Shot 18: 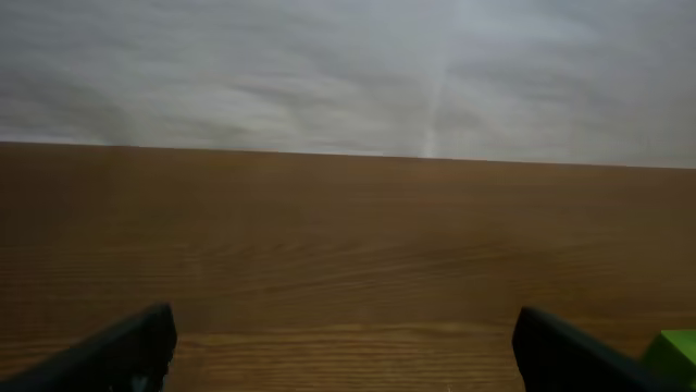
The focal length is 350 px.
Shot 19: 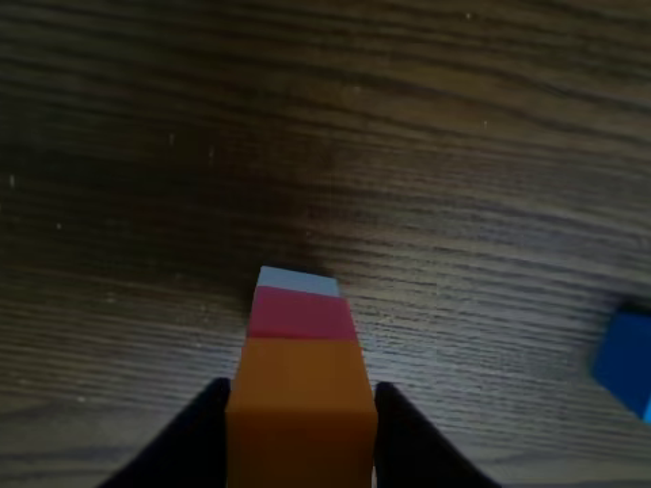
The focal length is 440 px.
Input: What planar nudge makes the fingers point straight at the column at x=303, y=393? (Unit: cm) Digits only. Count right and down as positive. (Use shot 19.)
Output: (+0.1, -1.3)
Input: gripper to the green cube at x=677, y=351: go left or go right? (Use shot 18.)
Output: right
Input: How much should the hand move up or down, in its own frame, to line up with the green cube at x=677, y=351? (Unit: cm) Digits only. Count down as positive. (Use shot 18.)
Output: +10.0
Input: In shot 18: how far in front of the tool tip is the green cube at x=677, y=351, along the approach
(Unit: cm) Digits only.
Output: 8.7
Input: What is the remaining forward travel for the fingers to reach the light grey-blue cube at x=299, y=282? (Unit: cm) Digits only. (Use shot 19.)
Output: 4.8
